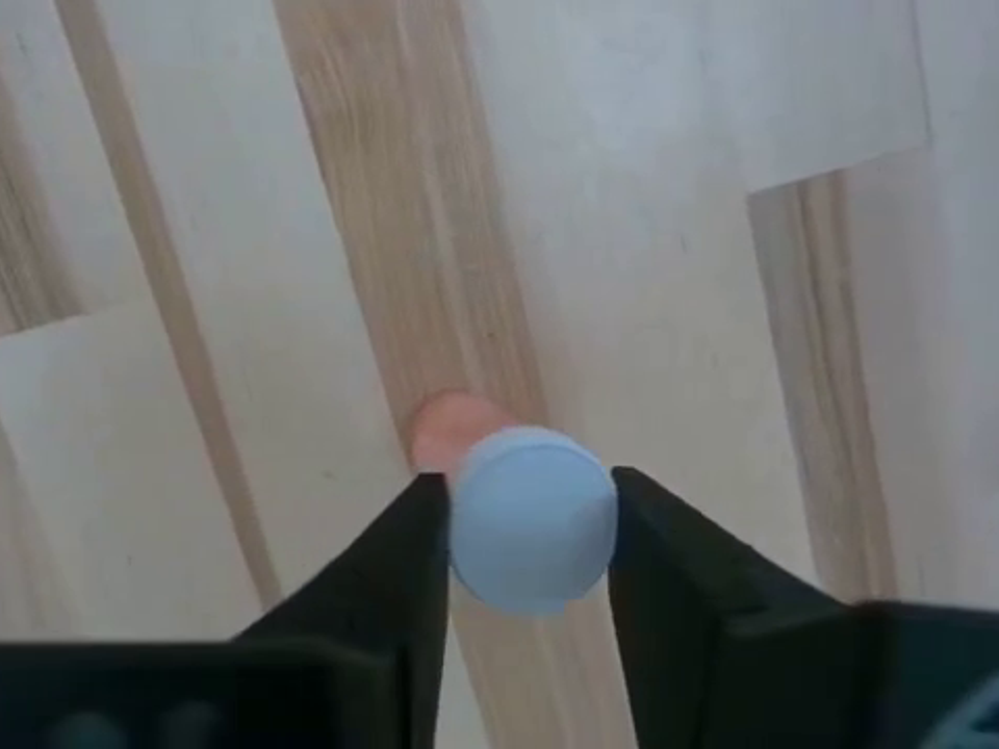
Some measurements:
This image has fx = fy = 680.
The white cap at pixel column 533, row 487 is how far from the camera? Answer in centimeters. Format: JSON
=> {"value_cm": 9.1}
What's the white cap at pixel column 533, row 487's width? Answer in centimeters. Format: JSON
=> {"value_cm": 2.1}
